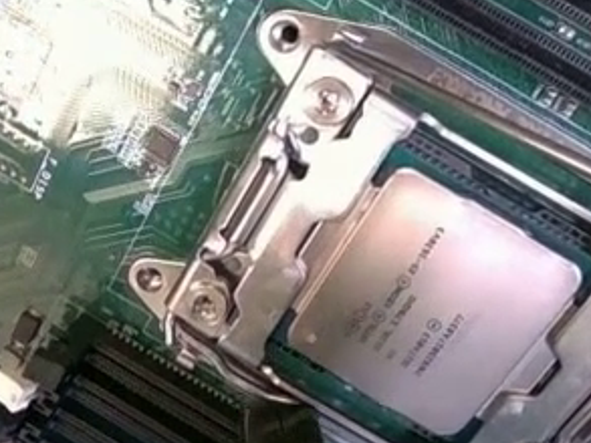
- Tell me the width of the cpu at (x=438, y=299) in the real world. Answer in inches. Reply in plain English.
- About 1.5 inches across.
